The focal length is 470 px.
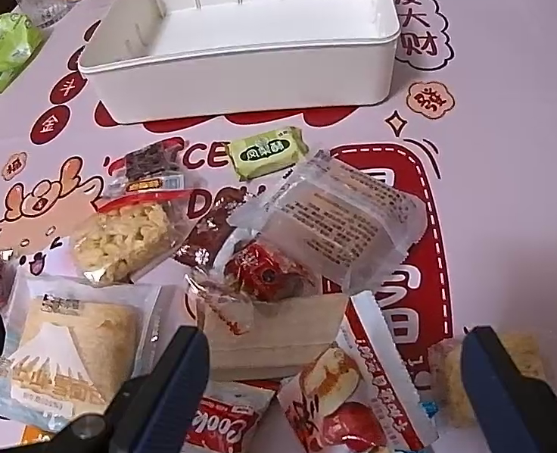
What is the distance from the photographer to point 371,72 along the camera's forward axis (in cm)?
40.0

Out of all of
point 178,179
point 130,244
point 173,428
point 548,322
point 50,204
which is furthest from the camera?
point 50,204

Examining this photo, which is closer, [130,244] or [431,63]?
[130,244]

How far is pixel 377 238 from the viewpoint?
0.318m

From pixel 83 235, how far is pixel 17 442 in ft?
0.611

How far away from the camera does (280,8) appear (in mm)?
565

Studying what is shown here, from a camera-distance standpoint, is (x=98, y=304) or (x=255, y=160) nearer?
(x=98, y=304)

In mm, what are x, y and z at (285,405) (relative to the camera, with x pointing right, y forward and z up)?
(2, 260, -106)

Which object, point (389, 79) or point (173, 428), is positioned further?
point (389, 79)

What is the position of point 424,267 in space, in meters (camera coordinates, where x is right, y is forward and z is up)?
(0.111, 0.342, -0.032)

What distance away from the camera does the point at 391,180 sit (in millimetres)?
390

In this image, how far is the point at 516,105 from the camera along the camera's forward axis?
1.380 feet

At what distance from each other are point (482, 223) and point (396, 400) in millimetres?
193

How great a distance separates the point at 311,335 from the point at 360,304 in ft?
0.210

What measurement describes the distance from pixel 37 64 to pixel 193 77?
1.154 ft

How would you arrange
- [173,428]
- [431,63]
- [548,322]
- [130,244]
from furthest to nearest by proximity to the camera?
1. [431,63]
2. [130,244]
3. [548,322]
4. [173,428]

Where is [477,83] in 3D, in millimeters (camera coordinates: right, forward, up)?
(209, 444, 153)

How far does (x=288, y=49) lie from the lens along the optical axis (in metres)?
0.382

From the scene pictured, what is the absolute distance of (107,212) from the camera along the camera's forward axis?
1.235 feet

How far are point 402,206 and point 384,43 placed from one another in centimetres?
14.7

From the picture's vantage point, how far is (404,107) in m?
0.438

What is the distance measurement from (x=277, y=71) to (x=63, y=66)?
36.0cm

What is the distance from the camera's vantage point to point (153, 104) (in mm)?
449
